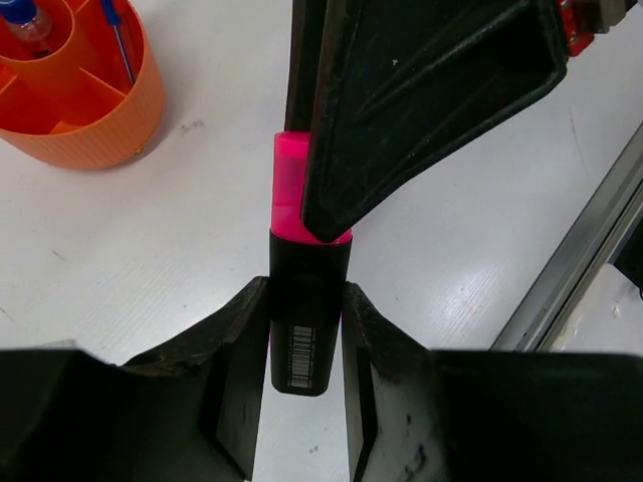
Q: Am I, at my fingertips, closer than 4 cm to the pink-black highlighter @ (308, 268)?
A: Yes.
